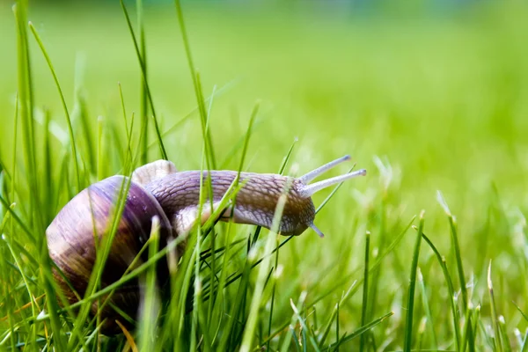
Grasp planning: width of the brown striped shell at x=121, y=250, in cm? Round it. 4cm.
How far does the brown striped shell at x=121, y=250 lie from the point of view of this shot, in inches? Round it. 8in.
